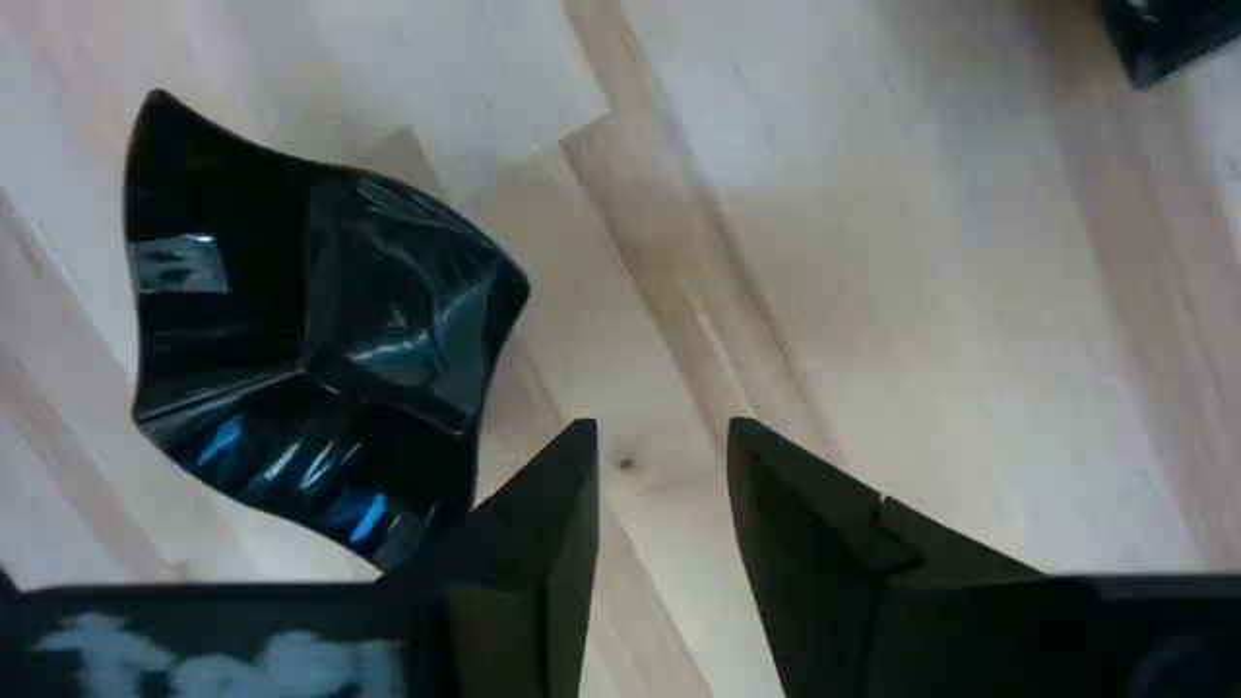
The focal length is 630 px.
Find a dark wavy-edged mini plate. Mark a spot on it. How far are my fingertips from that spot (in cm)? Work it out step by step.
Where the fingertips would meet: pixel (677, 452), depth: about 10.9 cm
Dark wavy-edged mini plate: pixel (330, 293), depth: about 12.1 cm
Ahead = object depth - fingertip depth = 12.1 - 10.9 = 1.2 cm
Right of the fingertips: about -6.5 cm
Down from the fingertips: about -2.8 cm
Distance = sqrt(ahead^2 + right^2 + down^2) = sqrt(1.2^2 + (-6.5)^2 + (-2.8)^2) = 7.2 cm
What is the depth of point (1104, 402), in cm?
11.7
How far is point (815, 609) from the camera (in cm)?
7.3
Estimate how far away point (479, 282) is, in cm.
11.6
